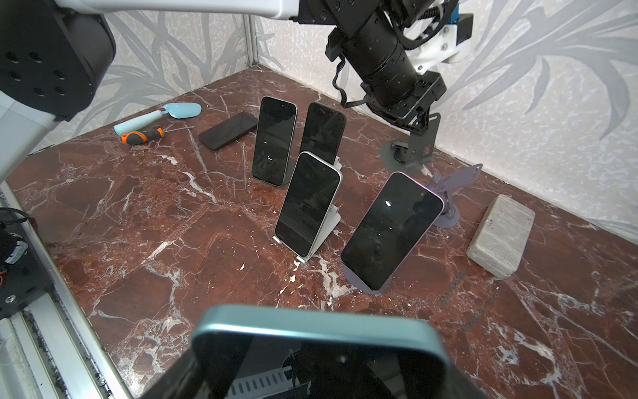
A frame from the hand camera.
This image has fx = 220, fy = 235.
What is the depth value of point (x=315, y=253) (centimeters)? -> 38.4
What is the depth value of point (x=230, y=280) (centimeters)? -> 34.8
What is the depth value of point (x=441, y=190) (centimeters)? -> 40.7
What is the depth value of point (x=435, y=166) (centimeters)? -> 54.1
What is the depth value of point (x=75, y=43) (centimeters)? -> 17.0
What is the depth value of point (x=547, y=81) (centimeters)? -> 43.3
